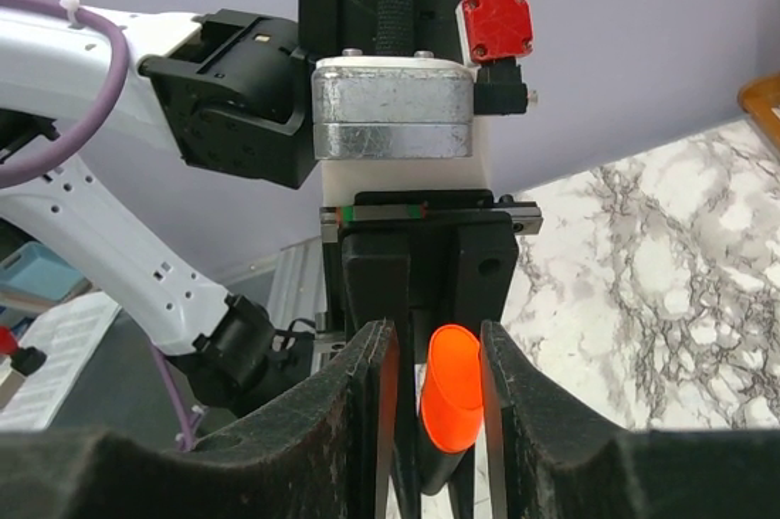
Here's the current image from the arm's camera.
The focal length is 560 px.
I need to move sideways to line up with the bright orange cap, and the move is 0.004 m to the right.
